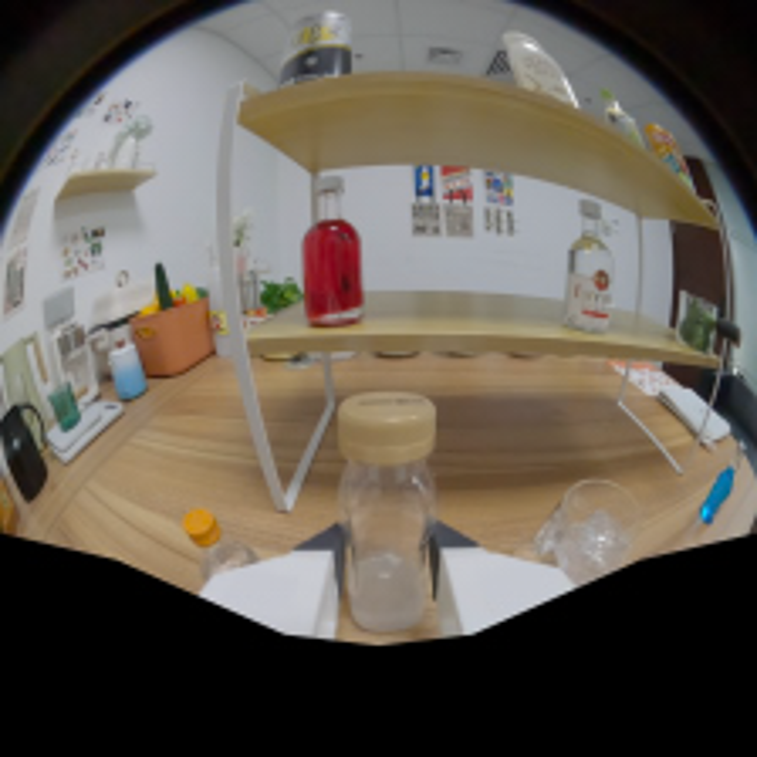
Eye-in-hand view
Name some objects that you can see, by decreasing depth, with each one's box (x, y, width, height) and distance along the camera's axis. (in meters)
- orange storage basket: [128, 297, 85, 78], 0.515 m
- red liquid bottle: [304, 176, 61, 152], 0.164 m
- clear glass liquor bottle: [564, 199, 51, 132], 0.148 m
- clear glass cup: [534, 480, 108, 105], 0.128 m
- bottle with orange cap: [182, 507, 75, 74], 0.116 m

